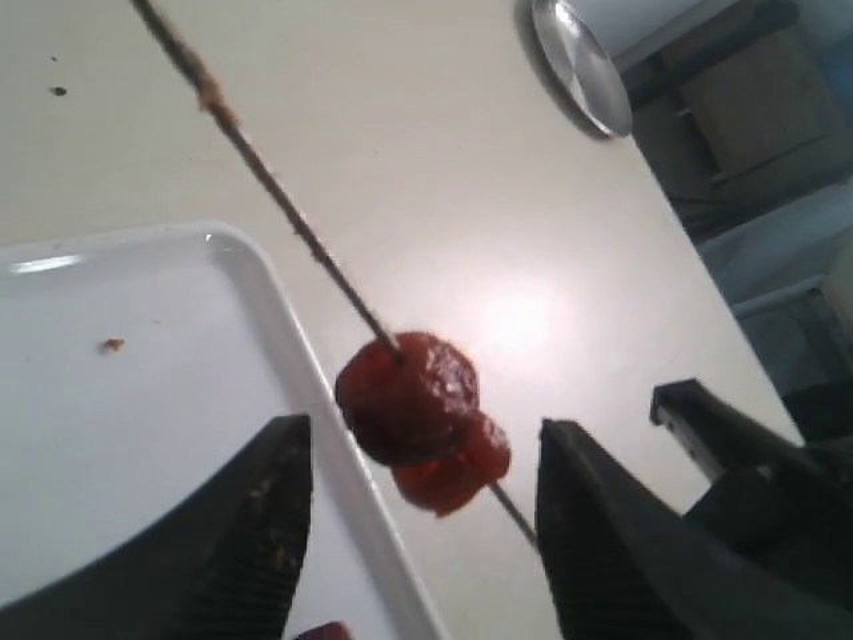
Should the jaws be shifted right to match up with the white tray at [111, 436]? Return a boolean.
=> false
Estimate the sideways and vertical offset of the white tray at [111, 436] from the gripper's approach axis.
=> left 0.118 m, down 0.065 m
